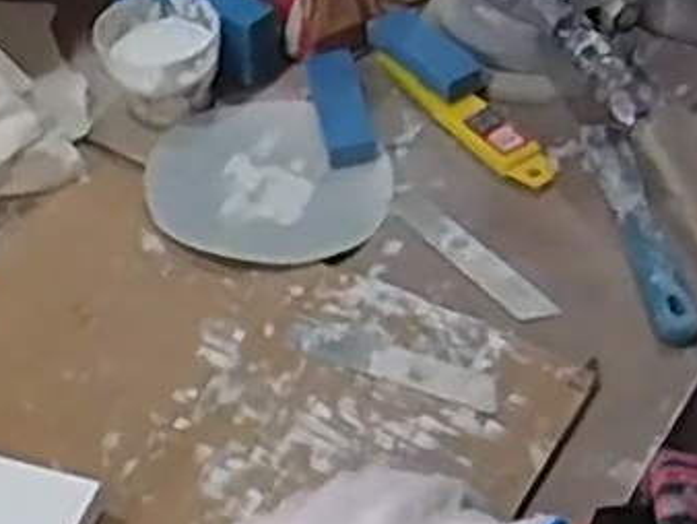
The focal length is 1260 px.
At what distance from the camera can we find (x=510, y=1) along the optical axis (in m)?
0.658

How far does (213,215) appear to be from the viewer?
1.997 ft

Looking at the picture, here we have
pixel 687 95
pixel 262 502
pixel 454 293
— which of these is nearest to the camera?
pixel 262 502

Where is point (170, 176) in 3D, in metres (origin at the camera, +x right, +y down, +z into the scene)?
(-0.087, -0.042, 0.627)

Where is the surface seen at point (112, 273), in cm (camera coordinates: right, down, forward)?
(-10.7, 0.5, 58.9)

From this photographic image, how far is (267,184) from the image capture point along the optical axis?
624 mm

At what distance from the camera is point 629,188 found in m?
0.608

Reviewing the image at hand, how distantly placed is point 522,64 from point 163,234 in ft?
0.694

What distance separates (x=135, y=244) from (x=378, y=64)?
6.56 inches

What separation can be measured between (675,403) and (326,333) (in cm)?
15.3

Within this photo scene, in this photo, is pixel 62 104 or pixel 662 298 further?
pixel 62 104

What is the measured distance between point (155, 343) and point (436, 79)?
20.4 cm

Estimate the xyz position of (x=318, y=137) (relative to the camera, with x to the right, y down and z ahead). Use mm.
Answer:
(-15, -63, 643)

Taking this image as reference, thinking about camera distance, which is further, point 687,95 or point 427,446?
point 687,95

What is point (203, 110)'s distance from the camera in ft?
2.171

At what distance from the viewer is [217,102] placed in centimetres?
67.1

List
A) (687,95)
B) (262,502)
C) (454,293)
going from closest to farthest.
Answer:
(262,502) < (454,293) < (687,95)

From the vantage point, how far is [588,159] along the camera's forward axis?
24.59 inches

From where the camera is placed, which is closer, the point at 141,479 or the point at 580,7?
the point at 141,479

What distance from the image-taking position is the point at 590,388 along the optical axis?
20.81 inches

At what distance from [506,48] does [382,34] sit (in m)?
0.067

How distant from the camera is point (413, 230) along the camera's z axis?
1.999ft

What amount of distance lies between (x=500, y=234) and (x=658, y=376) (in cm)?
10.7
